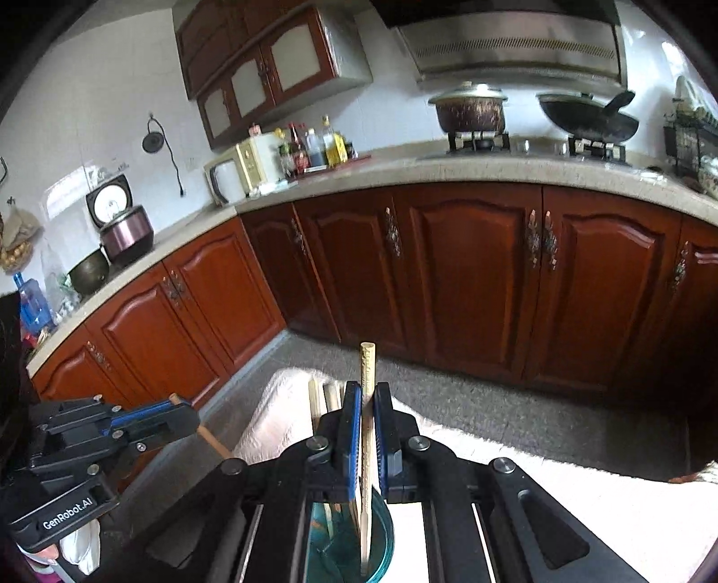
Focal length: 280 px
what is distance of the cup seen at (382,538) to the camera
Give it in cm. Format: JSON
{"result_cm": 15.6}
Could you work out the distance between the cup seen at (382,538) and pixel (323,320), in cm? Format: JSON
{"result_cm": 111.9}
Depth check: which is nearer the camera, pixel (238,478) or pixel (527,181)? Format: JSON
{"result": "pixel (238,478)"}
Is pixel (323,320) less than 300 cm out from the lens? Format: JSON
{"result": true}
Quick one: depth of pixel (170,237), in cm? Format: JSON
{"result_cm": 94.7}
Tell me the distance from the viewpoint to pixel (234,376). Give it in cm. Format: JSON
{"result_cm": 126.0}
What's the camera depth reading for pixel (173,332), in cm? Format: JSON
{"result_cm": 95.7}
